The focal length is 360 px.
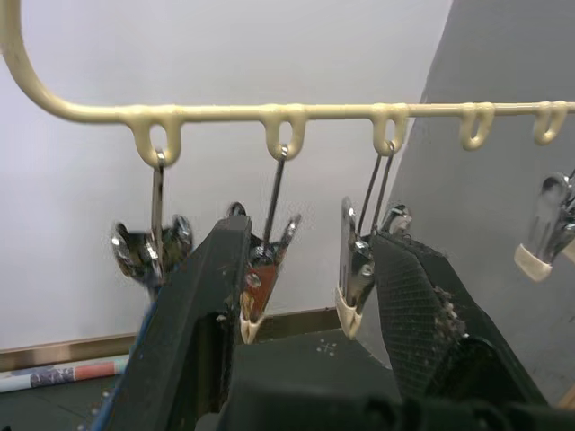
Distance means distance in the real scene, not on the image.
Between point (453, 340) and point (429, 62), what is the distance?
0.99 metres

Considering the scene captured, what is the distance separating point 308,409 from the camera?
45 millimetres

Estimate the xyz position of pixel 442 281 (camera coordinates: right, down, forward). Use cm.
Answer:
(3.2, 1.3, 7.2)

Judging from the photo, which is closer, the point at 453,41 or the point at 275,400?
the point at 275,400

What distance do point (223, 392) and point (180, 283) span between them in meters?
0.02

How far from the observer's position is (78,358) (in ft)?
3.02

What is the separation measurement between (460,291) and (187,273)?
55mm

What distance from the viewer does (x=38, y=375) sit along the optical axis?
0.88 meters

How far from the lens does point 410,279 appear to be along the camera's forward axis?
3.10 inches

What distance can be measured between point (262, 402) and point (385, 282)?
5.3 centimetres

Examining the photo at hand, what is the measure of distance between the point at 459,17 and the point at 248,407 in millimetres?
984

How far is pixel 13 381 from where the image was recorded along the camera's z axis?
34.34 inches

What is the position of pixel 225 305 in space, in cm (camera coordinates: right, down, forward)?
(-1.1, 1.6, 6.5)

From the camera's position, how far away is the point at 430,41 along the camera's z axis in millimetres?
874

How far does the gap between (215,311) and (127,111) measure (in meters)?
0.10

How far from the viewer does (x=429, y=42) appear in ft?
2.86

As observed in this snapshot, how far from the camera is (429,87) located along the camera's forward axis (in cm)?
89.0

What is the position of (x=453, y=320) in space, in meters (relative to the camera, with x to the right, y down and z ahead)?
(0.031, 0.019, 0.065)

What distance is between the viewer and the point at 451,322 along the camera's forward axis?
6.4cm
